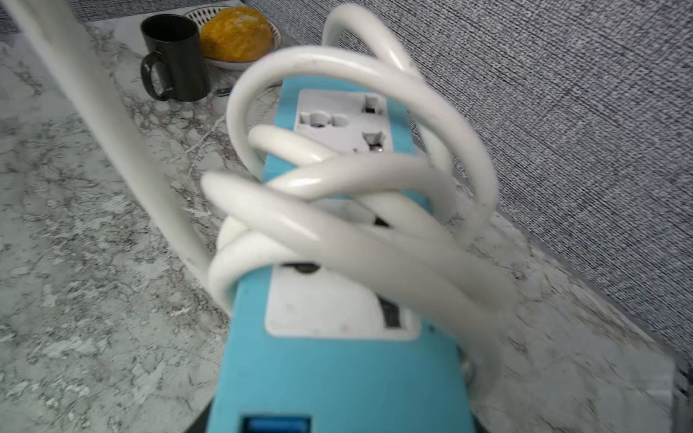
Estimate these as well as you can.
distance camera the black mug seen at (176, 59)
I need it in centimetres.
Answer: 40.5 centimetres
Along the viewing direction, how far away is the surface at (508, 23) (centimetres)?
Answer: 34.5 centimetres
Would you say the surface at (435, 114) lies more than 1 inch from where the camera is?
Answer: yes
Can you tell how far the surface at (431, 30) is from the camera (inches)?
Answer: 16.2 inches
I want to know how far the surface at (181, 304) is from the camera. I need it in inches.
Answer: 11.4 inches
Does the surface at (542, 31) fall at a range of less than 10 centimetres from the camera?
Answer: no
